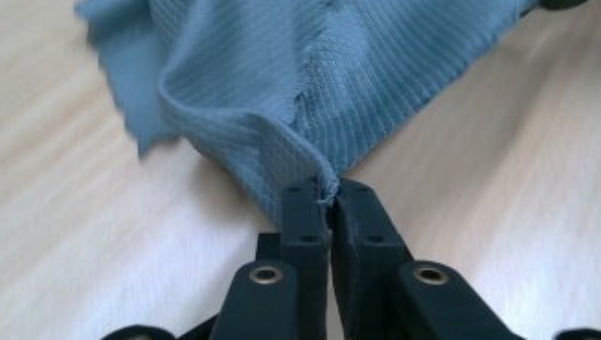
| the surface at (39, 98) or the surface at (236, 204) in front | surface at (236, 204) |
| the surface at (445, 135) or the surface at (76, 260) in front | surface at (76, 260) |
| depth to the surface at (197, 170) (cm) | 14.8 |
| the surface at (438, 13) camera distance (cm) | 16.2 |
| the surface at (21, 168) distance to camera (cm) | 14.6 |
